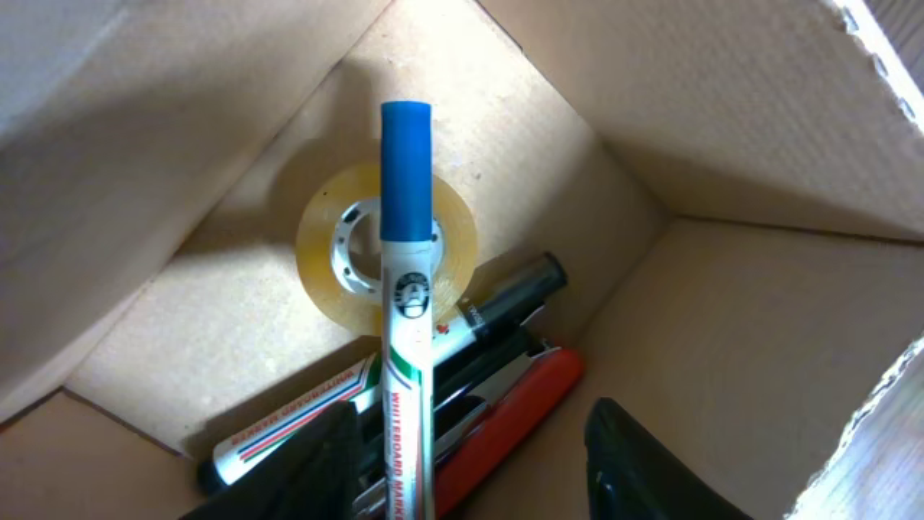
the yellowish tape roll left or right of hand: Left
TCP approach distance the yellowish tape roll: 6.0 cm
